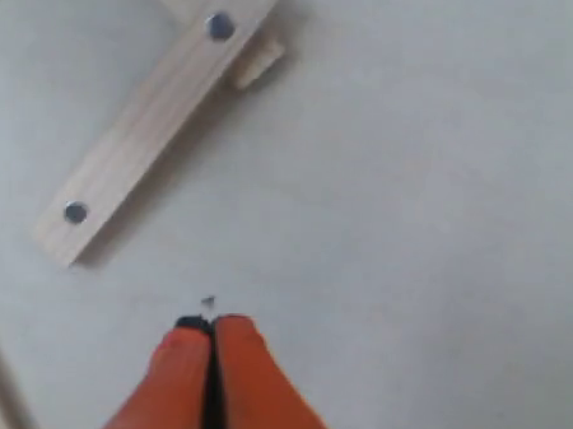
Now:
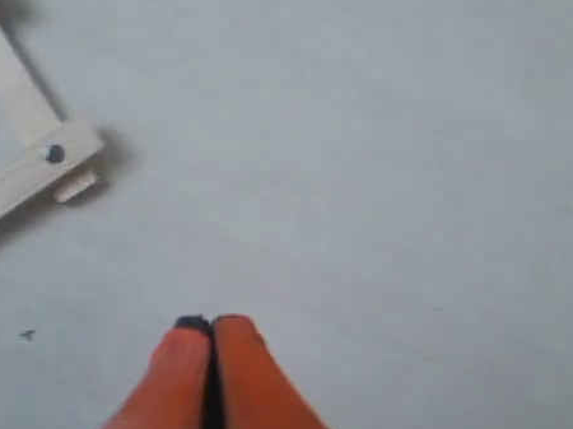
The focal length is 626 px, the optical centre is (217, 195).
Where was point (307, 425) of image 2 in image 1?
on the gripper
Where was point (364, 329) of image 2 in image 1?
out of view
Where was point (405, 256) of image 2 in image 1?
out of view
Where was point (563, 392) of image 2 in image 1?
out of view
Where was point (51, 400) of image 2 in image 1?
hidden
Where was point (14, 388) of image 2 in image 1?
hidden
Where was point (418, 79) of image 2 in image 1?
out of view
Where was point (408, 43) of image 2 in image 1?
out of view
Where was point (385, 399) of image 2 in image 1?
out of view
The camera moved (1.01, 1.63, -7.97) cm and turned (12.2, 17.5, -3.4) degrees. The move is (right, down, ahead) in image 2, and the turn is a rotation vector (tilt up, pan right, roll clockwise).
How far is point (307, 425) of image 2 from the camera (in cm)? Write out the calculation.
Match in image 1: it moves with the camera, so can't triangulate
Depth by eye ≈ 8.0 cm
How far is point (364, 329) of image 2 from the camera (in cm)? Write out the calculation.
Match in image 1: out of view, so can't triangulate
Depth by eye ≈ 28.2 cm
